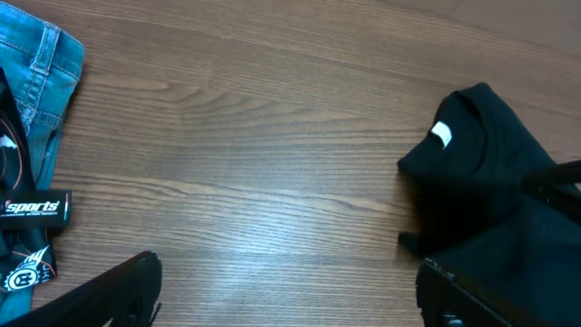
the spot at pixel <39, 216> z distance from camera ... 23 cm
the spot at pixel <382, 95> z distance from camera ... 44 cm
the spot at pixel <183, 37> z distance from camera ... 38 cm
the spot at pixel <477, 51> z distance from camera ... 55 cm
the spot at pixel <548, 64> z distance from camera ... 60 cm
